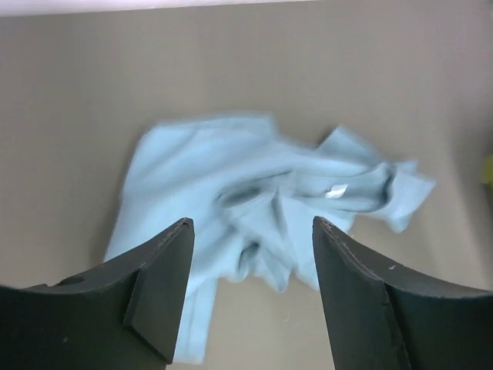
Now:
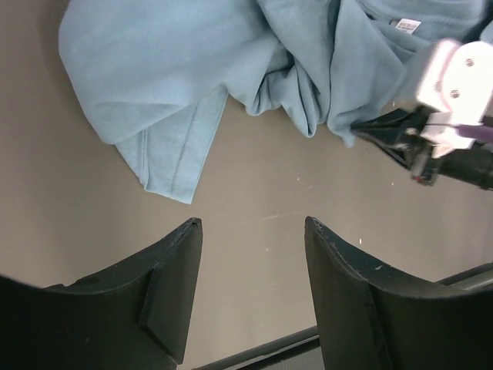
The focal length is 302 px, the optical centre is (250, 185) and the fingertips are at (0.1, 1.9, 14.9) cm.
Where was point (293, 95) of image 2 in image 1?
[262, 268]
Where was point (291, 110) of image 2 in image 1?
[263, 277]
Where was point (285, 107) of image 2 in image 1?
[258, 276]
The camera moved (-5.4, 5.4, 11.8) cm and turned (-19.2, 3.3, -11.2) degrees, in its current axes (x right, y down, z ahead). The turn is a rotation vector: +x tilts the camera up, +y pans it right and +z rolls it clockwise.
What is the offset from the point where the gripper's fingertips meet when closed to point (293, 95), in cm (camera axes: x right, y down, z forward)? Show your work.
Match in image 1: (262, 268)
Lens distortion: small
Without the rotation = (262, 268) rotated by (19.2, -3.3, 11.2) degrees = (238, 164)
Parallax in y = 164 − 95 = 69 px
Pixels from centre = 164 − 185 = -21 px
Depth = (focal length × move down − pixels from centre × move ahead) ÷ parallax = (302 × 5.4 − (-21) × 11.8) ÷ 69 = (1630.8 − (-247.8)) ÷ 69 = 1878.6 ÷ 69 = 27.2 cm
Right of the camera = (x − centre x) × depth ÷ focal length = (293 − 250) × 27.2 ÷ 302 = 3.9 cm
Down from the camera = (y − centre y) × depth ÷ focal length = (95 − 185) × 27.2 ÷ 302 = -8.1 cm
From the fingertips = (right, down, depth) − fingertips = (3.9, -8.1, 27.2) − (0.1, 1.9, 14.9) = (3.8, -10.0, 12.3) cm
If I closed now, would that point be between the fingertips? no
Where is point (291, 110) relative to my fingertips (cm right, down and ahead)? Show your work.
Match in image 1: (263, 277)
Lens distortion: small
Without the rotation = (263, 277) rotated by (19.2, -3.3, 11.2) degrees = (238, 173)
Parallax in y = 173 − 110 = 63 px
Pixels from centre = 173 − 185 = -12 px
Depth = (focal length × move down − pixels from centre × move ahead) ÷ parallax = (302 × 5.4 − (-12) × 11.8) ÷ 63 = (1630.8 − (-141.6)) ÷ 63 = 1772.4 ÷ 63 = 28.1 cm
Right of the camera = (x − centre x) × depth ÷ focal length = (291 − 250) × 28.1 ÷ 302 = 3.8 cm
Down from the camera = (y − centre y) × depth ÷ focal length = (110 − 185) × 28.1 ÷ 302 = -7.0 cm
From the fingertips = (right, down, depth) − fingertips = (3.8, -7.0, 28.1) − (0.1, 1.9, 14.9) = (3.7, -8.9, 13.2) cm
If I closed now, would that point be between the fingertips? no
